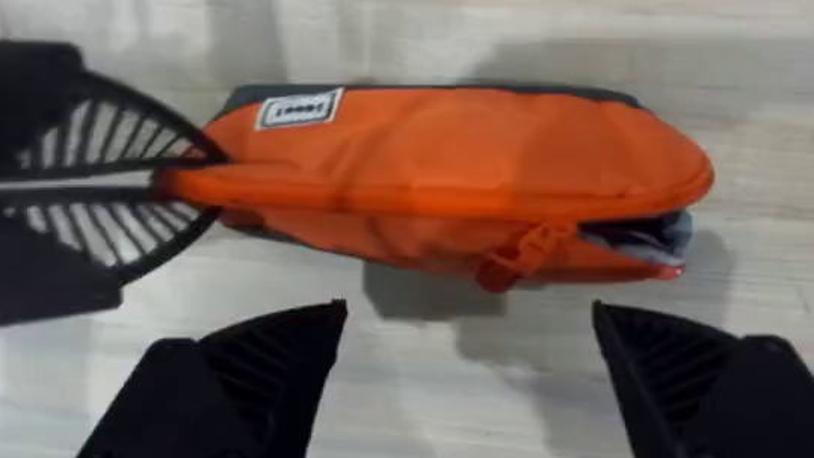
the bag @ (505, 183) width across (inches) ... 3
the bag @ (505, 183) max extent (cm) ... 20
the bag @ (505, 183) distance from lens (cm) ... 19
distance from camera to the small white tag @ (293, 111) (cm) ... 24
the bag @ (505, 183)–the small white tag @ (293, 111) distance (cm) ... 11
